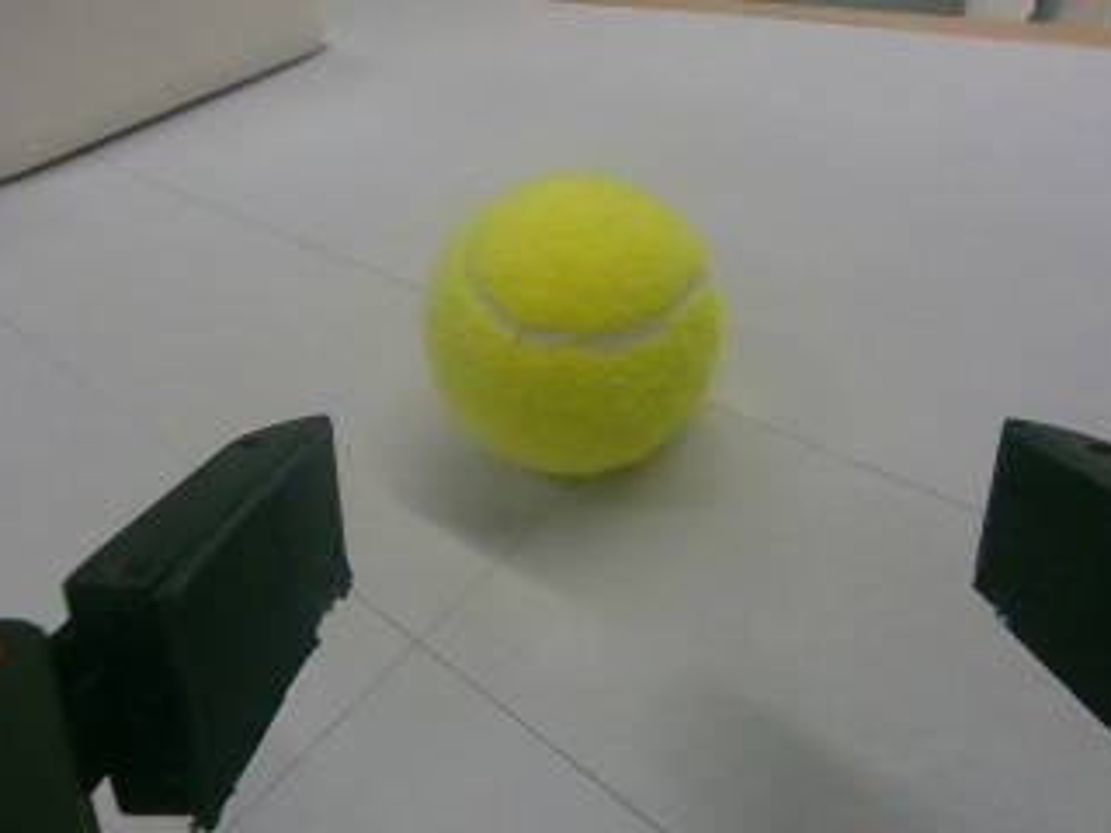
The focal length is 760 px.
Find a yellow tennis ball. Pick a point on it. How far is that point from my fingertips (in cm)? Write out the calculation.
Where the fingertips would meet: pixel (648, 459), depth ~ 11.2 cm
Yellow tennis ball: pixel (571, 300), depth ~ 14.1 cm
Ahead = object depth - fingertip depth = 14.1 - 11.2 = 2.9 cm
Right of the fingertips ~ -1.2 cm
Down from the fingertips ~ -2.8 cm
Distance = sqrt(ahead**2 + right**2 + down**2) = sqrt(2.9**2 + (-1.2)**2 + (-2.8)**2) = 4.2 cm
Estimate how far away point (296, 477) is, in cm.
8.2
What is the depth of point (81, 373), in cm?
24.1
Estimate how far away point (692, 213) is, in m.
0.27
